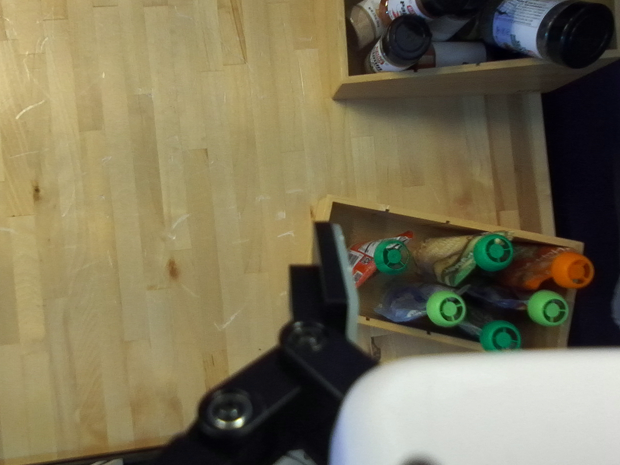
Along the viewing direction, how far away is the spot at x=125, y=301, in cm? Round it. Maybe 57 cm.
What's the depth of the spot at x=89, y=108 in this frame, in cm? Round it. I'd say 57 cm.
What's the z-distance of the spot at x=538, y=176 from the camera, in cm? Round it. Maybe 65 cm.
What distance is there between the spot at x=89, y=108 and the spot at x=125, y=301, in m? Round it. Approximately 0.22 m.
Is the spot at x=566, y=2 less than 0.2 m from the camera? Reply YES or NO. NO
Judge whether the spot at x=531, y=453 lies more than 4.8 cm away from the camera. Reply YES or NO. YES
